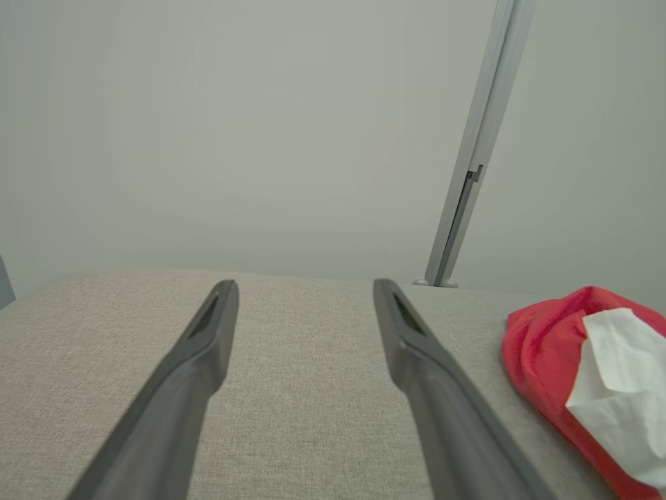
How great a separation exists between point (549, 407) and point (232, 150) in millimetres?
596

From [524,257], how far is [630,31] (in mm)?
469

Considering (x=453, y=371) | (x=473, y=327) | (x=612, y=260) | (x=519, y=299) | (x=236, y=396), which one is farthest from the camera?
(x=612, y=260)

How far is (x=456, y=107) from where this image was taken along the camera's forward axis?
0.650 meters

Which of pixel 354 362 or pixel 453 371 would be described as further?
pixel 354 362

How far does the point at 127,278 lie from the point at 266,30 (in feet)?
1.498

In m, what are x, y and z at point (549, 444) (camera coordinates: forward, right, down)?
(0.256, 0.158, 0.142)

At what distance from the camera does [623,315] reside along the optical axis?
25.4 cm

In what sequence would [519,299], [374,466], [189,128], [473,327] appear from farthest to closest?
[189,128], [519,299], [473,327], [374,466]

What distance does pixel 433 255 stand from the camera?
78.2 cm

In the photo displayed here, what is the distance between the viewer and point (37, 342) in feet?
0.970

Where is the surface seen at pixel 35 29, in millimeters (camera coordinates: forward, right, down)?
(503, -487, -362)

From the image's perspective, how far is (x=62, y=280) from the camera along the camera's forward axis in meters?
0.407

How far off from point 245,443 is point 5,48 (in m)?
0.726

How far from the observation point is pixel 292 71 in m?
0.592

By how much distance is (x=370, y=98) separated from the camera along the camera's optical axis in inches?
24.65

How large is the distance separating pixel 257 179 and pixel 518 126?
0.521 meters

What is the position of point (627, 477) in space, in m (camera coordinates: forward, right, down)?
(0.211, 0.180, 0.139)

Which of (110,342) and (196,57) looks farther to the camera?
(196,57)

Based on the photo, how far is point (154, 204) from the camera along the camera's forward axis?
0.660m

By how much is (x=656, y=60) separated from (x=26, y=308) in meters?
1.074

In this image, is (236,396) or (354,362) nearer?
(236,396)

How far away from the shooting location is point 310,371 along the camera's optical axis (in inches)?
11.53
